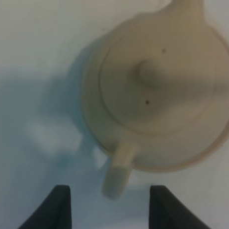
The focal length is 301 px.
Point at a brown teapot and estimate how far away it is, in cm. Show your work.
Location: (164, 84)
Edges: (124, 22), (187, 166)
Size in the image = sqrt((187 - 124)**2 + (166 - 22)**2) = 157 px
Physical size ~ 11.4 cm
Distance = focal length * physical size / size in the image = 301 * 11.4 / 157 = 21.9 cm
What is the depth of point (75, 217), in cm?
23.0
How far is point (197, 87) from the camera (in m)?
0.205
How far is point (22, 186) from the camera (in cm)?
23.9
